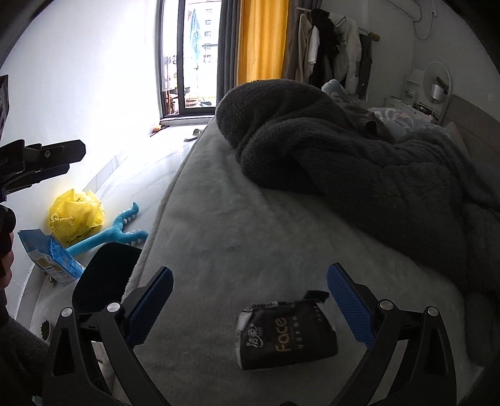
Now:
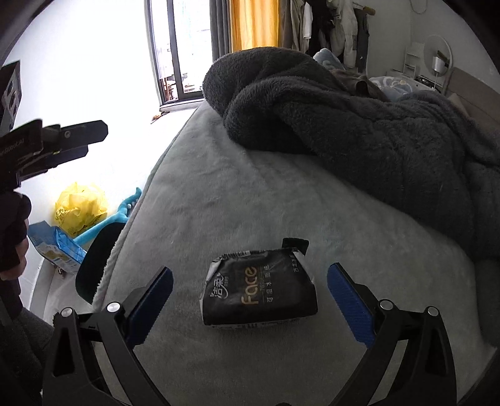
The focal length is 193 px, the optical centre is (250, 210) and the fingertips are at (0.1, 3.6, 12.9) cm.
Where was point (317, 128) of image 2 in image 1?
[334, 177]
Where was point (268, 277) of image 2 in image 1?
[296, 327]
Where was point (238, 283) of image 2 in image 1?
[271, 332]
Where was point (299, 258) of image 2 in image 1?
[322, 309]
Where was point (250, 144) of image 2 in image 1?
[263, 182]
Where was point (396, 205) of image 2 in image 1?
[397, 247]
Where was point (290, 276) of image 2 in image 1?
[316, 325]
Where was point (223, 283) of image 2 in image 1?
[257, 333]
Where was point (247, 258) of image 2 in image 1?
[276, 308]
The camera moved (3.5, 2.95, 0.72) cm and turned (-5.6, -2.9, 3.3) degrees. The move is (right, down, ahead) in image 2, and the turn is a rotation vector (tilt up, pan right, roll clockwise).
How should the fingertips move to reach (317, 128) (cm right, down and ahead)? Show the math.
In image 1: (334, 177)
Lens distortion: large, but it has little effect on this depth
With the camera's turn undone = (334, 177) rotated by (5.6, 2.9, -3.3) degrees = (345, 151)
Disparity in x = 345 − 317 = 28 px
Pixels from centre = 345 − 250 = 95 px
Depth = (focal length × move right − pixels from centre × move ahead) / disparity = (193 × 3.5 − 95 × 0.72) / 28 = (675.5 − 68.4) / 28 = 607.1 / 28 = 21.7 cm
Right of the camera ≈ 8.6 cm
Down from the camera ≈ -10.4 cm
Offset = (right, down, depth) − fingertips = (8.6, -10.4, 21.7) − (0.1, 3.6, 12.9) = (8.5, -14.0, 8.8) cm
Would closing now pinch that exact spot? no
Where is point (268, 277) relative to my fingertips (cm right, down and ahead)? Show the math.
In image 1: (296, 327)
Lens distortion: too large to triangulate
Estimated depth ≈ 11.6 cm
Right of the camera ≈ 1.1 cm
Down from the camera ≈ 4.3 cm
Offset = (right, down, depth) − fingertips = (1.1, 4.3, 11.6) − (0.1, 3.6, 12.9) = (1.0, 0.7, -1.3) cm
Would closing now pinch that exact spot? yes
